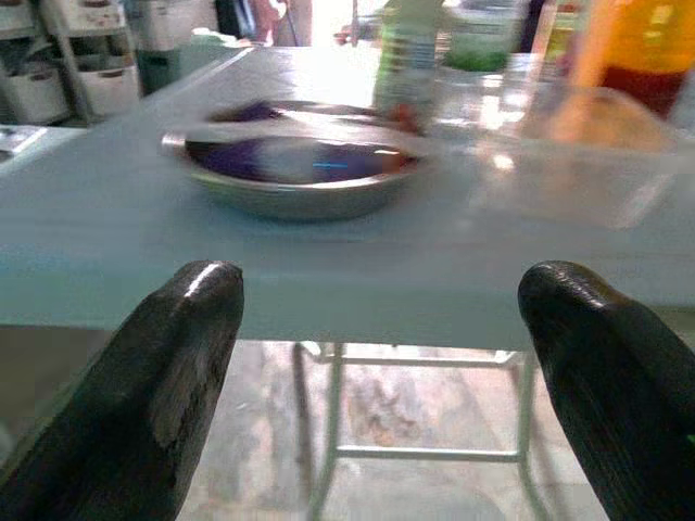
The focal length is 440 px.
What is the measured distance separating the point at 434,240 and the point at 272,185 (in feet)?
0.283

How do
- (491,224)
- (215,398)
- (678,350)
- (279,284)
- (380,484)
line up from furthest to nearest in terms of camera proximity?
(380,484)
(491,224)
(279,284)
(215,398)
(678,350)

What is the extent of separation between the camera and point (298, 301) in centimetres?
19.1

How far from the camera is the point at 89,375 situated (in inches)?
2.38

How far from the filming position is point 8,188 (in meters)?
0.261

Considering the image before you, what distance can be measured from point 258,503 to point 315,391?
0.263m

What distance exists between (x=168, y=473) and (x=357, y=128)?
0.240m

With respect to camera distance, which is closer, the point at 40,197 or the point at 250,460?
the point at 40,197

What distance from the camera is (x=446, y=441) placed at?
90.7 cm

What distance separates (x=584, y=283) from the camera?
84 mm

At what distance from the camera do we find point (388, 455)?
0.764 metres

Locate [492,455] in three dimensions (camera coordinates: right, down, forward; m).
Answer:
(0.254, 0.350, 0.766)

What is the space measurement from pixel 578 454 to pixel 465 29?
1.065 ft

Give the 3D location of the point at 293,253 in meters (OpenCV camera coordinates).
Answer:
(-0.026, -0.001, 0.211)

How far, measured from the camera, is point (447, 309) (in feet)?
0.619

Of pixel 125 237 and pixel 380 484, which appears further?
pixel 380 484

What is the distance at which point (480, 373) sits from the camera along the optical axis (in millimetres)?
1060

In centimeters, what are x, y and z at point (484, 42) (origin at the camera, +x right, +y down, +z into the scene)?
(10.5, -16.4, 33.5)

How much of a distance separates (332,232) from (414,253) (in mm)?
44

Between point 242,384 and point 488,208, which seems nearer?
point 488,208

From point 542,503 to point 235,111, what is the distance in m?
0.832

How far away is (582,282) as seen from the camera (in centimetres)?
8.5

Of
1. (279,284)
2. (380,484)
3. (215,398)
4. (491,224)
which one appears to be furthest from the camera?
(380,484)
